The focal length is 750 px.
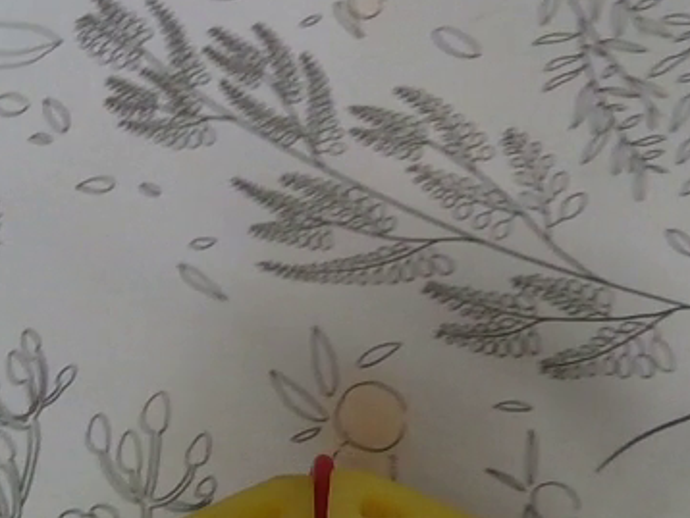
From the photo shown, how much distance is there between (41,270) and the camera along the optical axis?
0.118 m

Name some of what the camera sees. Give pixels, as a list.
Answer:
- thin red wire (322,480)

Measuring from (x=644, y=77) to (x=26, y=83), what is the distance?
10.2 centimetres

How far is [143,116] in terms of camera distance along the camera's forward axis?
12.2 centimetres

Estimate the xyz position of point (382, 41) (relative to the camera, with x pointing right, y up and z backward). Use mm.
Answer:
(6, 36, -123)

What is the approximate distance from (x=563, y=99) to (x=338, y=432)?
63mm

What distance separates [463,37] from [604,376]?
58 millimetres

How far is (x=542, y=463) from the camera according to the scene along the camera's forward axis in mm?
113

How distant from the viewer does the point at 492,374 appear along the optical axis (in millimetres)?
115

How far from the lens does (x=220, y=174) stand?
0.395ft

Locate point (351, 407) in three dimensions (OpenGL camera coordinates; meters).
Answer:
(0.001, -0.022, -0.114)

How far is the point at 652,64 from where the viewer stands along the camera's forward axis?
122 millimetres

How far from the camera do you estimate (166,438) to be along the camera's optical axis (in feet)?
0.374

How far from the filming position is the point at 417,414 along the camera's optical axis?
114mm

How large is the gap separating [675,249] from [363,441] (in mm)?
56
